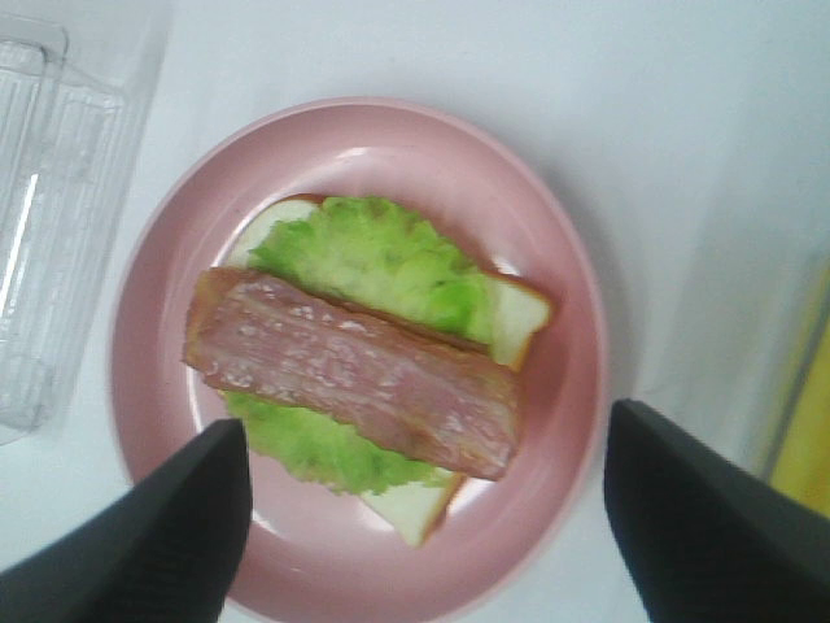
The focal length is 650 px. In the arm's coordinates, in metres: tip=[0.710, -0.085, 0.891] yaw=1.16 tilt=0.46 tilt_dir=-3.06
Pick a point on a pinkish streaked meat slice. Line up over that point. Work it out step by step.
Pinkish streaked meat slice: pixel (433, 401)
Where the gripper would land: (480, 389)
Gap right in the picture ≈ -0.017 m
Gap up in the picture ≈ -0.005 m
Picture right, in the arm's axes = (cos(yaw), sin(yaw)) = (cos(1.16), sin(1.16)) = (0.399, 0.917)
Picture up, in the arm's axes = (-sin(yaw), cos(yaw)) = (-0.917, 0.399)
Move = gap right × picture right + gap up × picture up = -0.017 × (0.399, 0.917) + (-0.005) × (-0.917, 0.399) = (-0.002, -0.018) m
Goal = tip + move = (0.710, -0.085) + (-0.002, -0.018) = (0.708, -0.103) m
Distance to move = √((-0.002)² + (-0.018)²) = 0.018 m
Lined up before moving (within 0.02 m)? 0.018 < 0.02, so yes
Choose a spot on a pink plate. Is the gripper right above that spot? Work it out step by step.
Pink plate: pixel (324, 561)
Where the gripper would land: (480, 389)
Gap right in the picture ≈ -0.068 m
Gap up in the picture ≈ -0.076 m
Picture right, in the arm's axes = (cos(yaw), sin(yaw)) = (cos(1.16), sin(1.16)) = (0.399, 0.917)
Picture up, in the arm's axes = (-sin(yaw), cos(yaw)) = (-0.917, 0.399)
Move = gap right × picture right + gap up × picture up = -0.068 × (0.399, 0.917) + (-0.076) × (-0.917, 0.399) = (0.043, -0.093) m
Goal = tip + move = (0.710, -0.085) + (0.043, -0.093) = (0.753, -0.178) m
Distance to move = √(0.043² + (-0.093)²) = 0.102 m
Lined up (within 0.02 m)? 0.102 ≥ 0.02, so no
